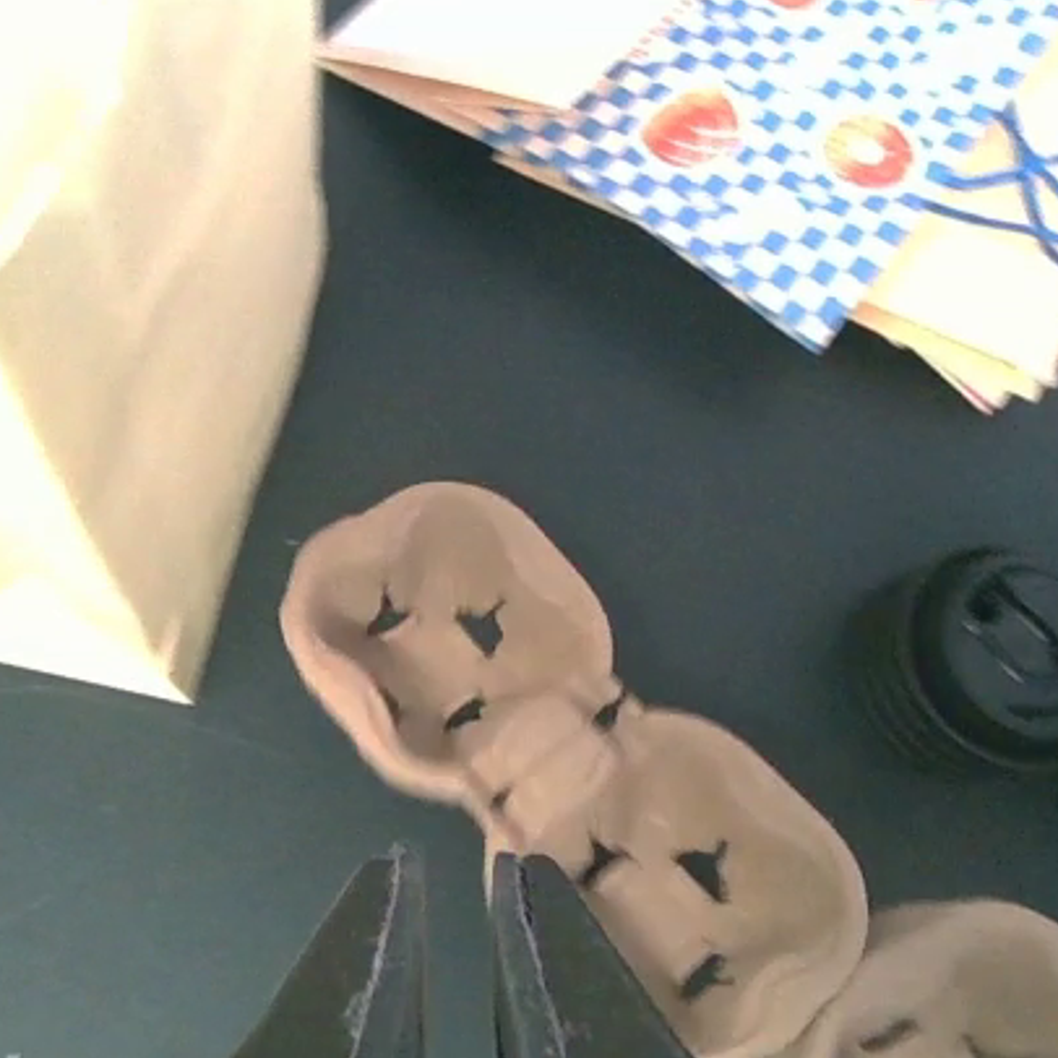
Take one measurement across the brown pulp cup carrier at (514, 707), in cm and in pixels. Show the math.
Physical span ≈ 21.5 cm
Endpoints: (335, 524), (815, 1013)
Span in the image = √((815 − 335)² + (1013 − 524)²) = 685 px
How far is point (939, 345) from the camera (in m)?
0.453
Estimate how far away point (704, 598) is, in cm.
42.1
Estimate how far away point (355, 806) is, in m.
0.376
